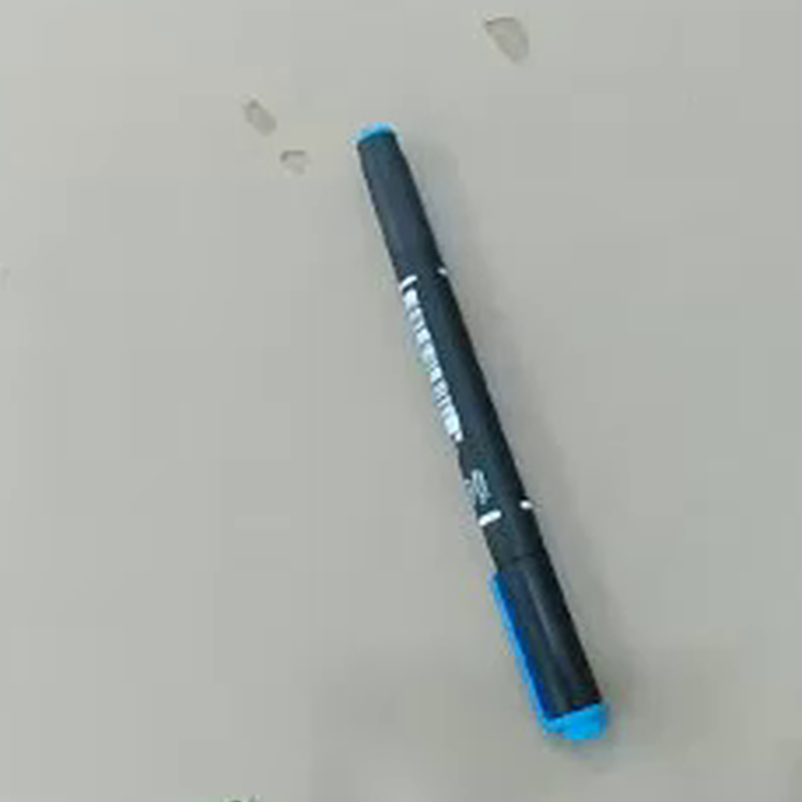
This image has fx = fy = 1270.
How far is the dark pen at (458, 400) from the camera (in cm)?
26.0
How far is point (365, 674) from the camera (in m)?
0.25
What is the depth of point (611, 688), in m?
0.25
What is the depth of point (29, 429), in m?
0.27
